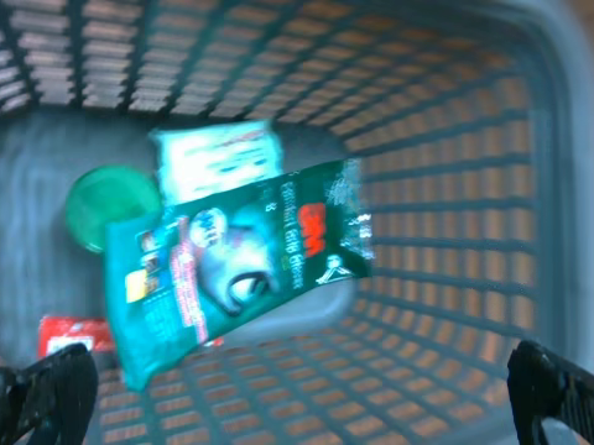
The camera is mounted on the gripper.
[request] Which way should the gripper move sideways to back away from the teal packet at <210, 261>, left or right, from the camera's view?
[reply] right
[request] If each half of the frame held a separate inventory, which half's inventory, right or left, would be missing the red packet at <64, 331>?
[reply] right
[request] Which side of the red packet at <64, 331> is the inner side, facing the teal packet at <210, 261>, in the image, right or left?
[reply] right
